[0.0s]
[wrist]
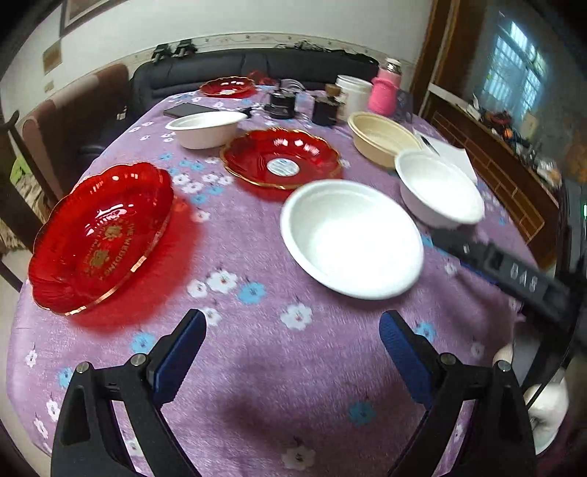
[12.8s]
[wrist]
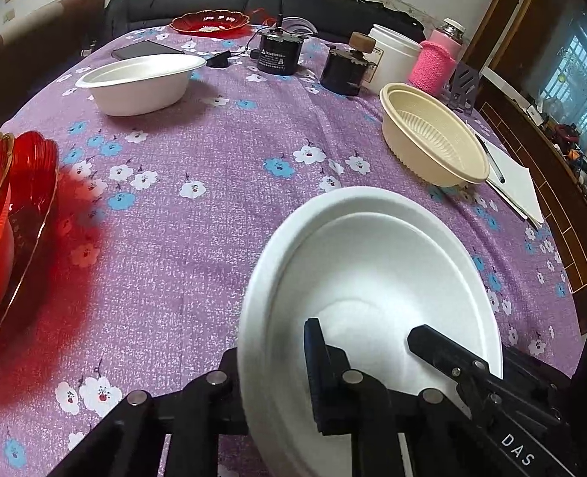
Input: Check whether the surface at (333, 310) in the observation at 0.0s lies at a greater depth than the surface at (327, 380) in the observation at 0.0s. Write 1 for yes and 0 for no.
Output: 1
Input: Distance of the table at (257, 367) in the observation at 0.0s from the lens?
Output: 151 mm
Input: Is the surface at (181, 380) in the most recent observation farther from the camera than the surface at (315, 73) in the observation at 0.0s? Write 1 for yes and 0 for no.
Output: 0
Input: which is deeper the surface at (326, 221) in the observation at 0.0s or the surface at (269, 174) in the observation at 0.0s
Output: the surface at (269, 174) in the observation at 0.0s
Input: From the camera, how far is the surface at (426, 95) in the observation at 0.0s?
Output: 1150 mm
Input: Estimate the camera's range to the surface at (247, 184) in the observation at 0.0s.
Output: 277 mm
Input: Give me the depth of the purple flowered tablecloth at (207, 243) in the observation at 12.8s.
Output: 155 mm
